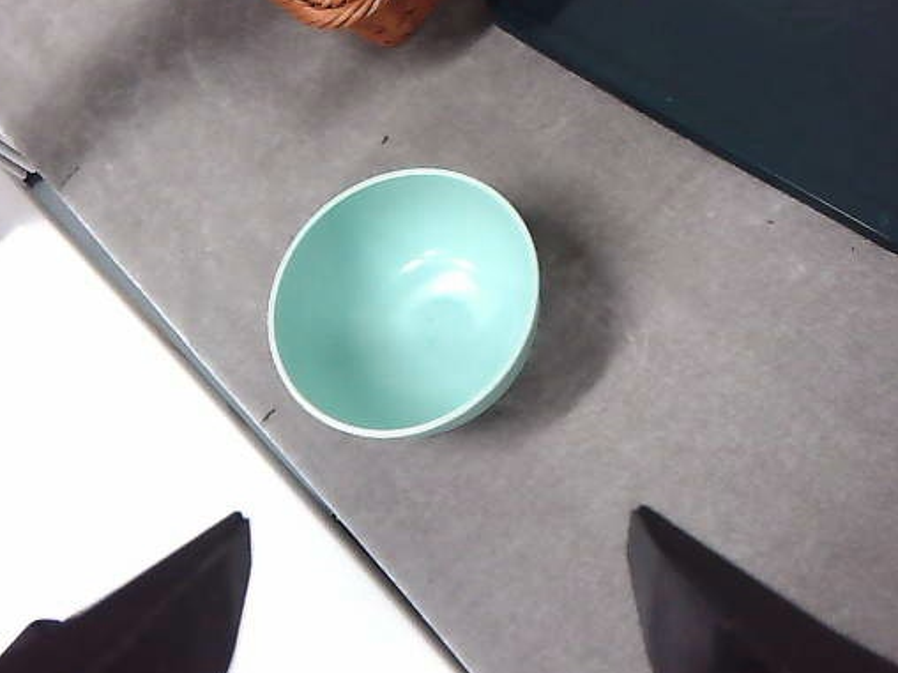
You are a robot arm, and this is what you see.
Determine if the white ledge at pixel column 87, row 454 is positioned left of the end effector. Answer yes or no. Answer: Yes.
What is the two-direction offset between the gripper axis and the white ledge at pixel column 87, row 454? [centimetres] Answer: Move 18.6 cm to the left and 13.6 cm down.
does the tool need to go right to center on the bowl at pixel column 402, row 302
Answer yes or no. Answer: No.
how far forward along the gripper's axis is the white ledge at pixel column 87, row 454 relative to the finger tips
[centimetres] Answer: Approximately 26.9 cm.
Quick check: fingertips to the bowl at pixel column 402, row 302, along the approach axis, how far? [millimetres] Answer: 260 mm along the approach axis.
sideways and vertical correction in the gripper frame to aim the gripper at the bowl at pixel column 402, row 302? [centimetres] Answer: To line the gripper up with the bowl at pixel column 402, row 302 in its own frame, it should move 1.8 cm to the left and 4.8 cm down.
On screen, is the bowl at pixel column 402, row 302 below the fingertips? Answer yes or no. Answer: No.
